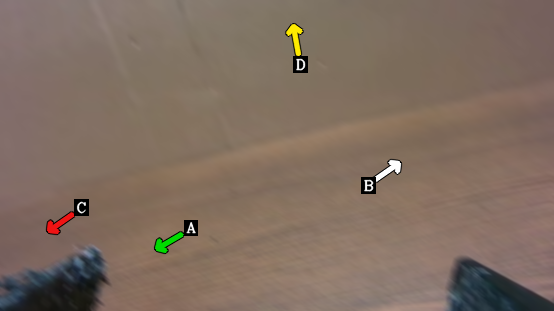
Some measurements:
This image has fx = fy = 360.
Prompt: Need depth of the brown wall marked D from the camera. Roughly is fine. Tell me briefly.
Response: That's 562 millimetres.

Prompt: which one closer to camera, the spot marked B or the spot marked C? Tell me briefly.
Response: The closer one is the spot marked B.

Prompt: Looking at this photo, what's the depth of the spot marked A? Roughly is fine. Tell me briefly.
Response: 449 millimetres or so.

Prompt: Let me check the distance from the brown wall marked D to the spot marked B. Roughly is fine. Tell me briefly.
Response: The distance is about 272 millimetres.

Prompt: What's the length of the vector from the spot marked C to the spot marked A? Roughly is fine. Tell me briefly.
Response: Close to 250 millimetres.

